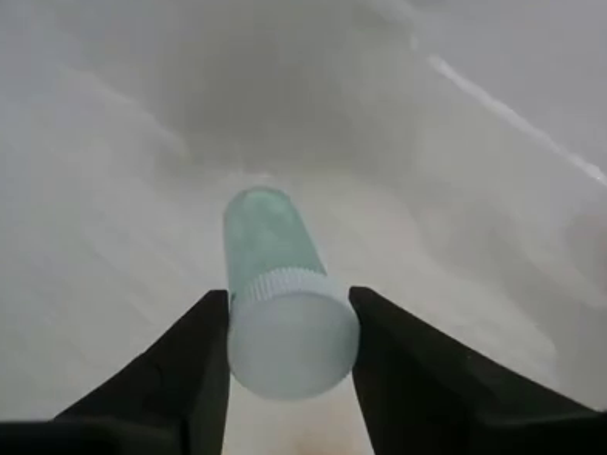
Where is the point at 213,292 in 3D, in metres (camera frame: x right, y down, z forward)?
(-0.019, 0.013, 0.103)

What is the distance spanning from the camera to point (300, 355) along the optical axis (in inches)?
3.77

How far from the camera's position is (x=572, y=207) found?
228 millimetres

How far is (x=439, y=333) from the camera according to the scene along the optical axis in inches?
3.34

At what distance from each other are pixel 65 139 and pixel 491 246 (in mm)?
198

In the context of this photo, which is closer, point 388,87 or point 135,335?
point 388,87

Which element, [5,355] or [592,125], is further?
[5,355]

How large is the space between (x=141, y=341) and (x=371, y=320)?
0.619 ft

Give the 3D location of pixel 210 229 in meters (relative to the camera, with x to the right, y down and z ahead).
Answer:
(-0.044, 0.001, 0.233)

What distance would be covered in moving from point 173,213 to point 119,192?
0.089ft

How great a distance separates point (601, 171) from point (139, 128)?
198mm

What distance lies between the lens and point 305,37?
0.691ft

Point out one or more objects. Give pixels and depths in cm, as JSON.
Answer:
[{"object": "pale teal bottle", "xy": [281, 298], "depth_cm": 9.2}]

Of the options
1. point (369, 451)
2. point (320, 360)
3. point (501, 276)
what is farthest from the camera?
point (369, 451)

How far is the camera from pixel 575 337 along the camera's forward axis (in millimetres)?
243

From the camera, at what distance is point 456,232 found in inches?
9.11

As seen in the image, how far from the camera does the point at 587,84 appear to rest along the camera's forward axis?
8.44 inches

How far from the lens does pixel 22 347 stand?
0.251 metres
